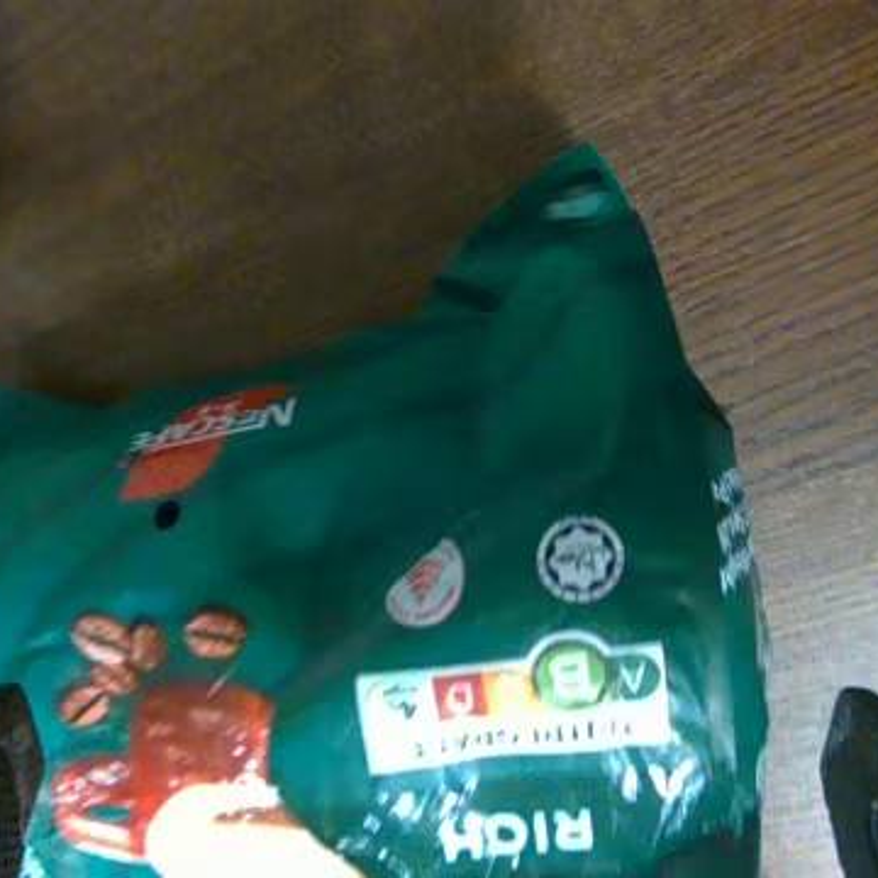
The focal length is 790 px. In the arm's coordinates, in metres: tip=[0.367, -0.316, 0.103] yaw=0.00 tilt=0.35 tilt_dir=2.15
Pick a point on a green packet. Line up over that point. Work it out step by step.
Green packet: pixel (347, 581)
Going straight down, the gripper lands at: (467, 645)
Error right in the image ≈ -0.022 m
Error up in the image ≈ 0.005 m
Image right, in the arm's axes = (cos(yaw), sin(yaw)) = (cos(0.00), sin(0.00)) = (1.000, 0.000)
Image up, in the arm's axes = (-sin(yaw), cos(yaw)) = (0.000, 1.000)
Move = error right · image right + error up · image up = -0.022 · (1.000, 0.000) + 0.005 · (0.000, 1.000) = (-0.022, 0.005) m
Goal = tip + move = (0.367, -0.316) + (-0.022, 0.005) = (0.345, -0.311) m
Length of the move = √((-0.022)² + 0.005²) = 0.023 m
Lined up before the move (within 0.02 m)? 0.023 ≥ 0.02, so no
